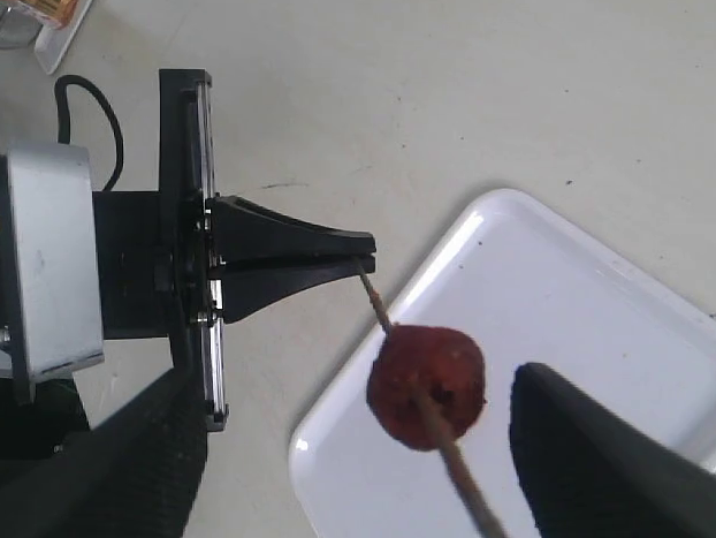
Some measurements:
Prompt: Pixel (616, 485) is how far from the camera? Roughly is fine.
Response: 8cm

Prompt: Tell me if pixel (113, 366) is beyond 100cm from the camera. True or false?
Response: False

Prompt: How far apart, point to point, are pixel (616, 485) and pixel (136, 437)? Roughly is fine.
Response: 7cm

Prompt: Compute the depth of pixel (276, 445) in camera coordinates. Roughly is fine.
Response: 45cm

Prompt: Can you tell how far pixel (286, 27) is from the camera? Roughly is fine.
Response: 60cm

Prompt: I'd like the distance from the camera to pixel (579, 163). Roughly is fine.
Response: 35cm

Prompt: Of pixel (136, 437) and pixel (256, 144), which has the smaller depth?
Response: Pixel (136, 437)

